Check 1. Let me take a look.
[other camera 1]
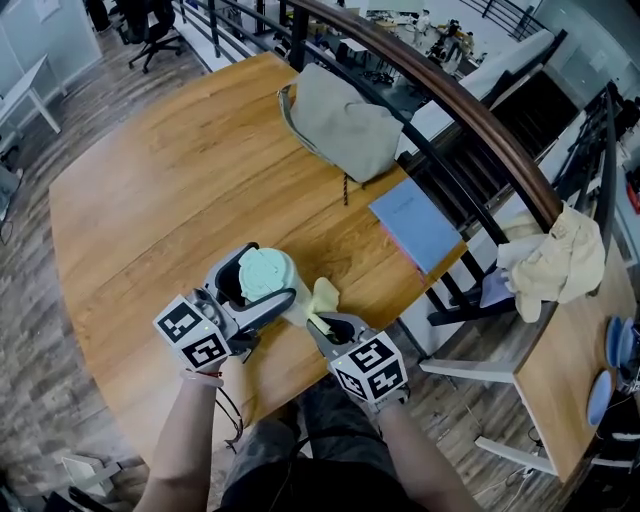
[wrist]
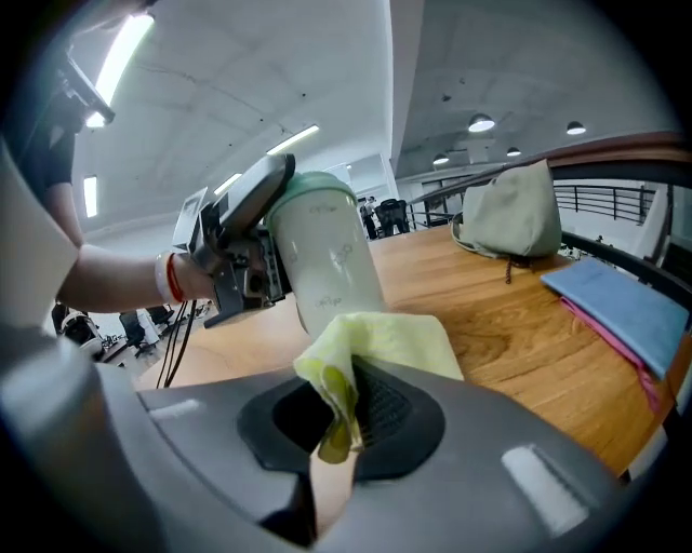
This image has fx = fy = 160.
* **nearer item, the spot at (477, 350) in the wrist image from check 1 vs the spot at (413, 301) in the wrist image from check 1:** The spot at (477, 350) in the wrist image from check 1
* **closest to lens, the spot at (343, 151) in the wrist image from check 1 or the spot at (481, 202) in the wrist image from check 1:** The spot at (481, 202) in the wrist image from check 1
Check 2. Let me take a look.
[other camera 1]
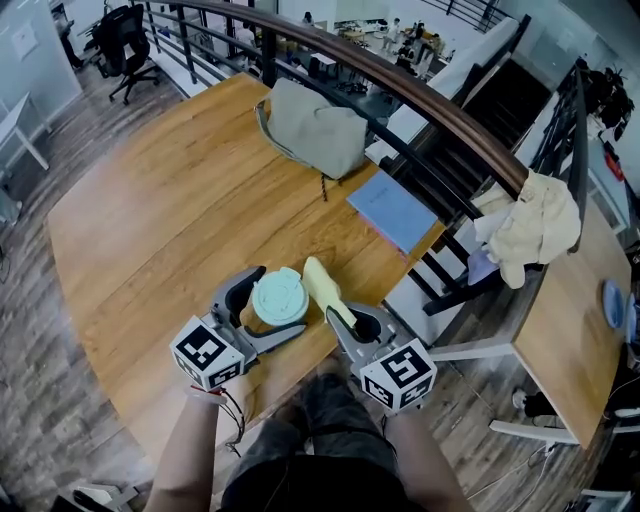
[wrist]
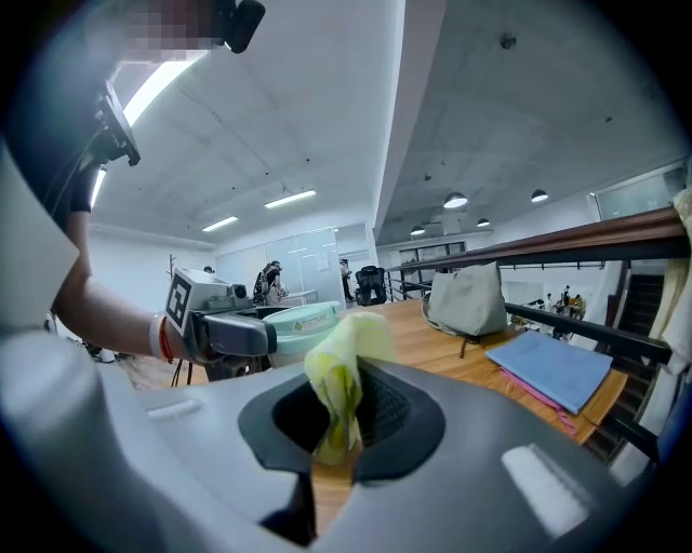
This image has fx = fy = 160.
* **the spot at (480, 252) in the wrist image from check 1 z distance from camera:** 0.32m
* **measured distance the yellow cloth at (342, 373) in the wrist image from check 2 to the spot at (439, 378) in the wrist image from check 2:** 0.05m
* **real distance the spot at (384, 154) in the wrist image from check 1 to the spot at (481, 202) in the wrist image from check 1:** 4.07m
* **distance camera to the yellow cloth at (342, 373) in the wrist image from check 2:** 0.08m
